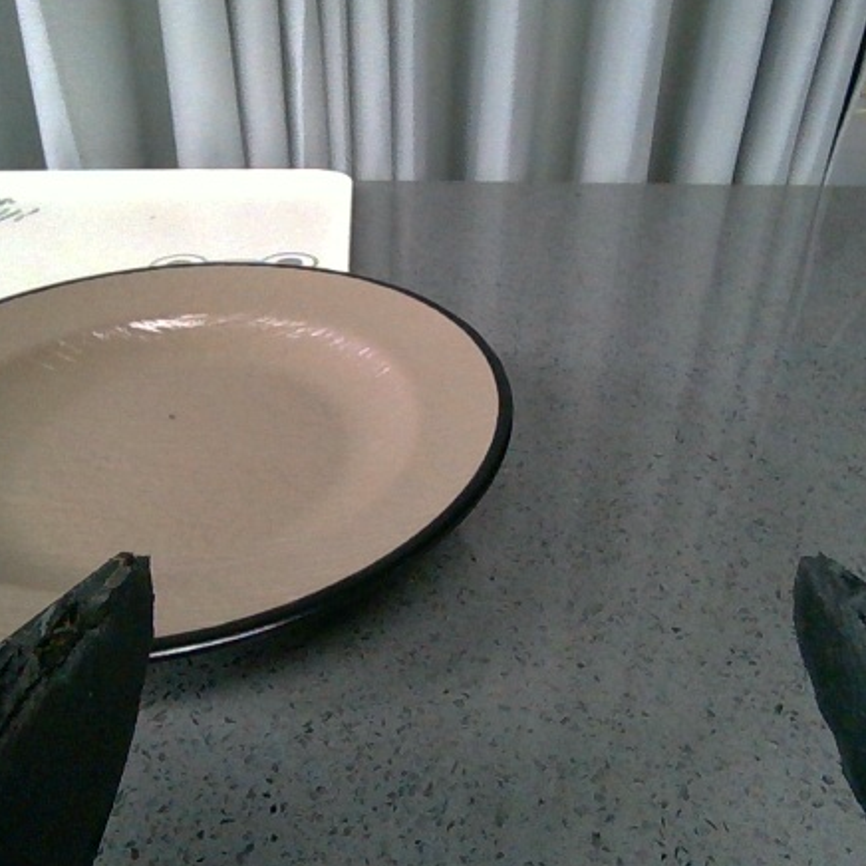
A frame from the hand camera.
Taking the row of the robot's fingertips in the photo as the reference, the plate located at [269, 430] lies above it.
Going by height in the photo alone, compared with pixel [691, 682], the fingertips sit higher.
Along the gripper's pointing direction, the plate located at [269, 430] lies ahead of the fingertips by 18.0 cm.
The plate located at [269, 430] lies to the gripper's left.
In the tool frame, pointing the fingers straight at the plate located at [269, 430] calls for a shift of 5.5 cm left and 9.1 cm down.
